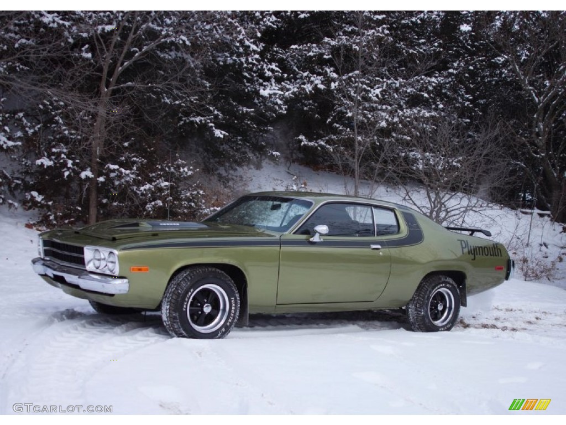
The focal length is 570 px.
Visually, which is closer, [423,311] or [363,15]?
[423,311]

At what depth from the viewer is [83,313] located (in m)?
6.26

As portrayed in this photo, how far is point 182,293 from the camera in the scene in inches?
200

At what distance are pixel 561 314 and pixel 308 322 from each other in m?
4.25

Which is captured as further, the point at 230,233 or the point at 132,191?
the point at 132,191

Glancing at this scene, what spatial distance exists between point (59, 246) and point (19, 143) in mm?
9560

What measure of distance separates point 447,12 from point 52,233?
80.4 ft

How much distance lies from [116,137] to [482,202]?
10.8 m

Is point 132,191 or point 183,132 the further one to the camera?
point 183,132

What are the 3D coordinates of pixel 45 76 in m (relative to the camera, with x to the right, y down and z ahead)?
(-5.32, -3.04, 12.63)

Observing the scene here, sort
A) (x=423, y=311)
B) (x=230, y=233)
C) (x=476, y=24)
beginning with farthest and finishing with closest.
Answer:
(x=476, y=24), (x=423, y=311), (x=230, y=233)

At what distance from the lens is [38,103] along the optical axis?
46.3 feet

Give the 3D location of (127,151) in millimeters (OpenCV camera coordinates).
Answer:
(-4223, -1643, 15344)

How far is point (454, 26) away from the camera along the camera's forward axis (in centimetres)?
2677

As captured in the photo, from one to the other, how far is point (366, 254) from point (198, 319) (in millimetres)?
2004

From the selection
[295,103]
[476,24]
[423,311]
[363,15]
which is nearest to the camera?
[423,311]

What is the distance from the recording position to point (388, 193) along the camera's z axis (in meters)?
22.9

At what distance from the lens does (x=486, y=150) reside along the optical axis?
49.6 ft

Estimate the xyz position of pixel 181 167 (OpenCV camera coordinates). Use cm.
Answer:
(-302, -134, 1681)

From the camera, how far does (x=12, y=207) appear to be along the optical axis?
14688 mm

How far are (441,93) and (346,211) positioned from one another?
19.6 m

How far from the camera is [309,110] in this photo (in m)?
21.2

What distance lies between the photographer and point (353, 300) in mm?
6129
